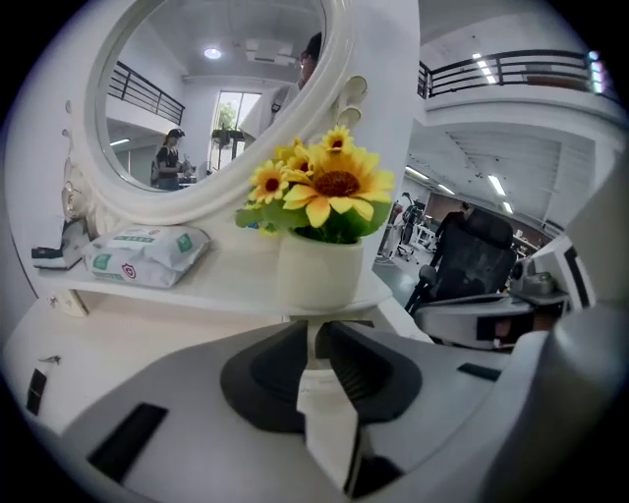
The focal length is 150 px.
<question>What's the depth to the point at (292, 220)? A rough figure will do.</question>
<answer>about 11 centimeters</answer>
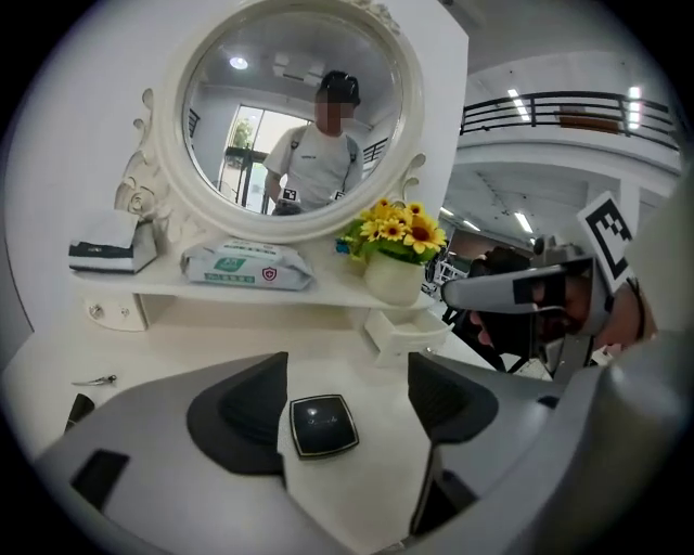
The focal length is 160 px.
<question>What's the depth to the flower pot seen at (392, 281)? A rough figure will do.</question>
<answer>about 27 centimeters</answer>
